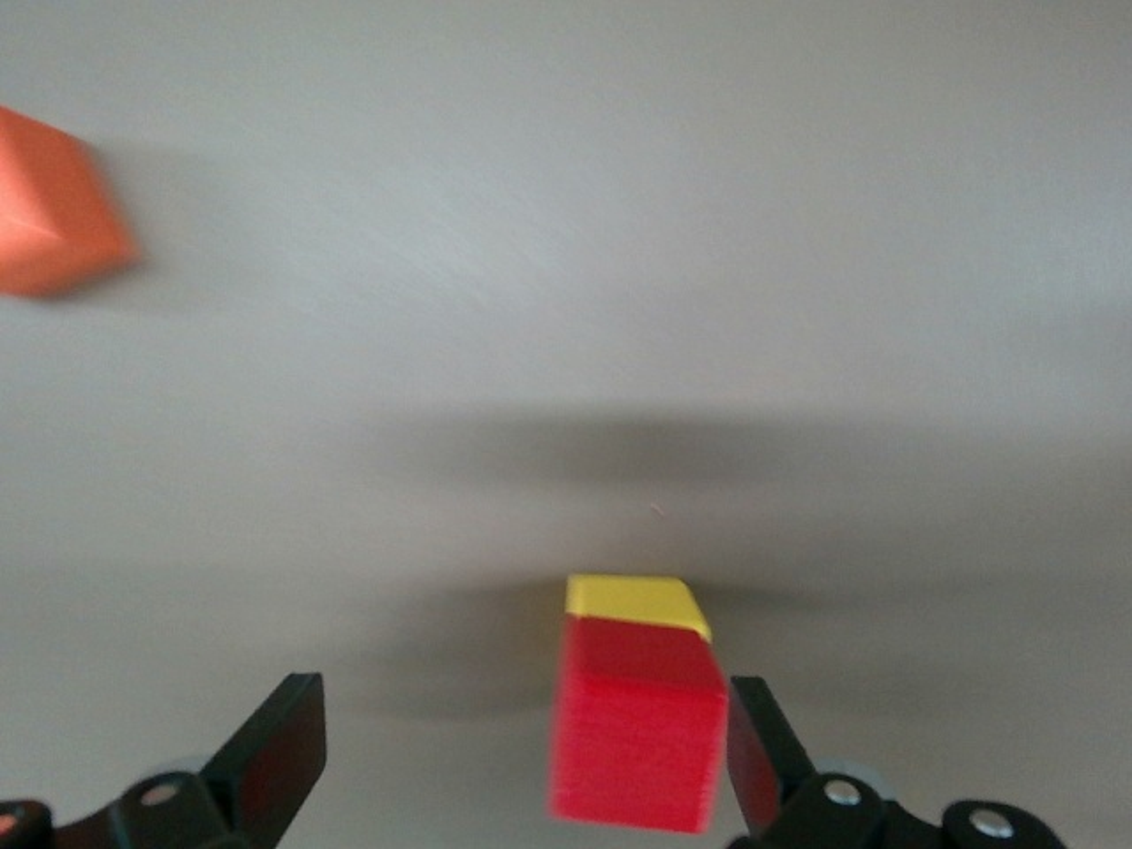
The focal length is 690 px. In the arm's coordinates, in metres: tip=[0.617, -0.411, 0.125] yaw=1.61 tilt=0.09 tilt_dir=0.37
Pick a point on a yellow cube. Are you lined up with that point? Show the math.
Yellow cube: pixel (635, 604)
Going straight down, the gripper lands at: (538, 522)
Gap right in the image ≈ 0.039 m
Gap up in the image ≈ -0.027 m
Image right, in the arm's axes = (cos(yaw), sin(yaw)) = (cos(1.61), sin(1.61)) = (-0.039, 0.999)
Image up, in the arm's axes = (-sin(yaw), cos(yaw)) = (-0.999, -0.039)
Move = gap right × image right + gap up × image up = 0.039 × (-0.039, 0.999) + (-0.027) × (-0.999, -0.039) = (0.025, 0.040) m
New position = tip + move = (0.617, -0.411) + (0.025, 0.040) = (0.642, -0.371) m
Length of the move = √(0.025² + 0.040²) = 0.047 m
Lined up (within 0.02 m)? 0.047 ≥ 0.02, so no
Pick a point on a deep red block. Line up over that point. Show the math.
Deep red block: pixel (641, 729)
Going straight down, the gripper lands at: (538, 522)
Gap right in the image ≈ 0.032 m
Gap up in the image ≈ -0.036 m
Image right, in the arm's axes = (cos(yaw), sin(yaw)) = (cos(1.61), sin(1.61)) = (-0.039, 0.999)
Image up, in the arm's axes = (-sin(yaw), cos(yaw)) = (-0.999, -0.039)
Move = gap right × image right + gap up × image up = 0.032 × (-0.039, 0.999) + (-0.036) × (-0.999, -0.039) = (0.035, 0.033) m
New position = tip + move = (0.617, -0.411) + (0.035, 0.033) = (0.652, -0.378) m
Length of the move = √(0.035² + 0.033²) = 0.048 m
Lined up to begin with (within 0.02 m)? 0.048 ≥ 0.02, so no
